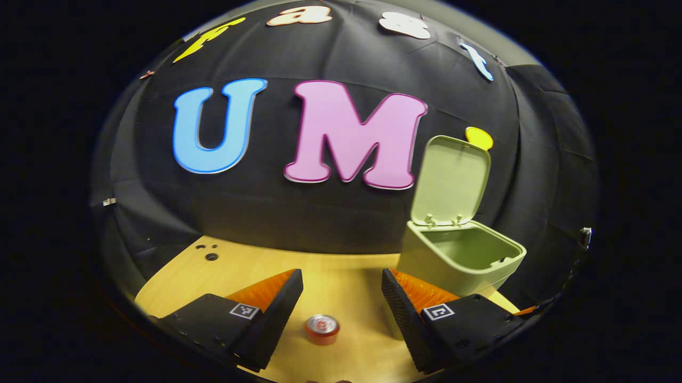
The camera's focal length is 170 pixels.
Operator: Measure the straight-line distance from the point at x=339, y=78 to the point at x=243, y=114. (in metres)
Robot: Close to 0.282 metres.
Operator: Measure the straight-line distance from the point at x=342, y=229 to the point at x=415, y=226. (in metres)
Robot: Close to 0.276 metres.
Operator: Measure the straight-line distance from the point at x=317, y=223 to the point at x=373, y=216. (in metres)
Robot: Close to 0.176 metres.
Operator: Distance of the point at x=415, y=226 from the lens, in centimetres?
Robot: That's 29.9 centimetres.
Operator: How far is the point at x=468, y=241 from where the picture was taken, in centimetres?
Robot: I'd say 32.2 centimetres.
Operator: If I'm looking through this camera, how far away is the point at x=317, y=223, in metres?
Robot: The depth is 0.521 metres.
